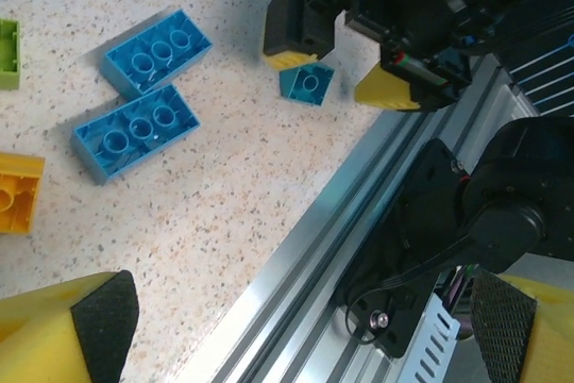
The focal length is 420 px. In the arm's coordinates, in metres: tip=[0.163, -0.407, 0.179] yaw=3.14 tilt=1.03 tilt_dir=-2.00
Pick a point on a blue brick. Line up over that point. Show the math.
Blue brick: at (118, 139)
Going straight down, the gripper lands at: (129, 314)
Offset right in the image ~ -0.026 m
Offset up in the image ~ 0.088 m
Image right, in the arm's axes = (cos(yaw), sin(yaw)) = (cos(3.14), sin(3.14)) = (-1.000, 0.002)
Image up, in the arm's axes = (-sin(yaw), cos(yaw)) = (-0.002, -1.000)
Move = offset right * image right + offset up * image up = -0.026 * (-1.000, 0.002) + 0.088 * (-0.002, -1.000) = (0.026, -0.088) m
New position = tip + move = (0.163, -0.407) + (0.026, -0.088) = (0.189, -0.495) m
Distance to move = sqrt(0.026**2 + (-0.088)**2) = 0.092 m
Already lined up (within 0.02 m)? 0.092 >= 0.02, so no
